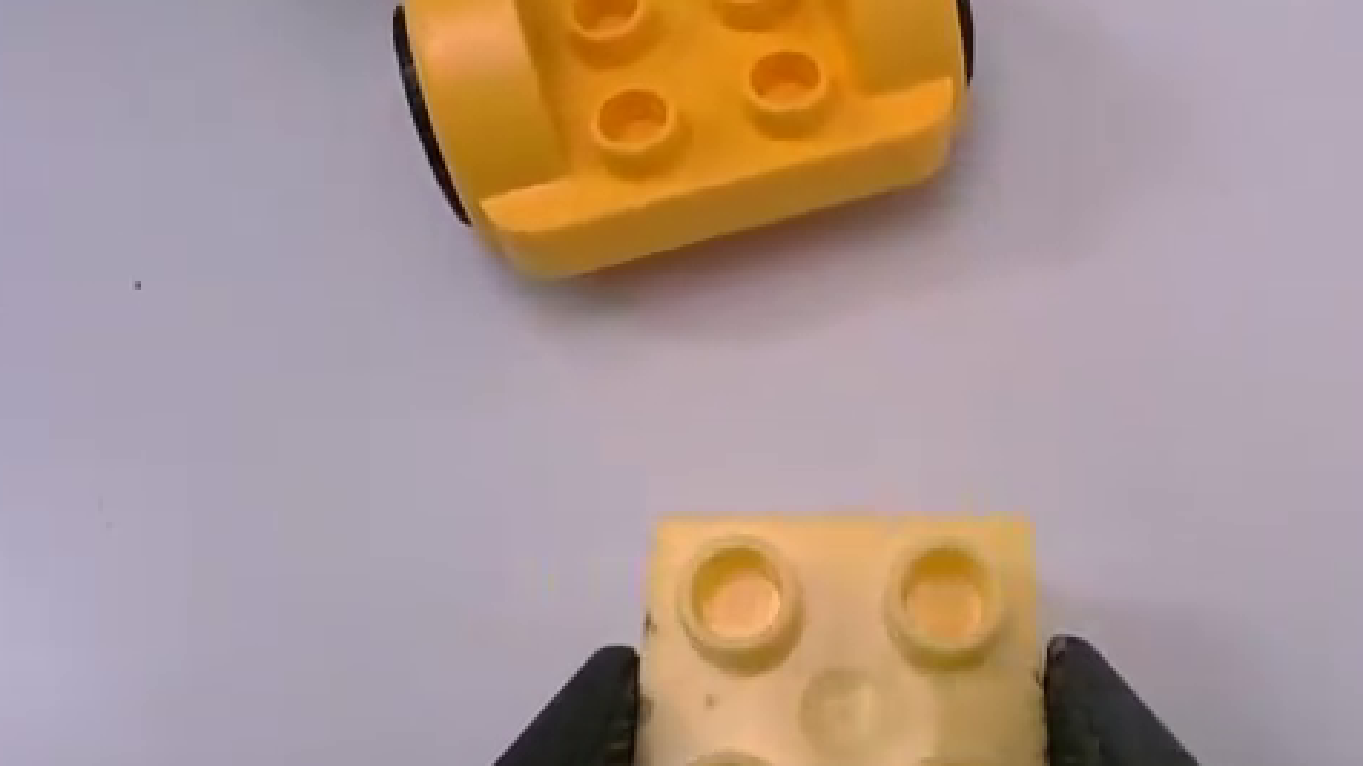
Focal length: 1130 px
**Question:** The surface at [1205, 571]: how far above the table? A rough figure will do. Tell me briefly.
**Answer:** It's 0.00 meters up.

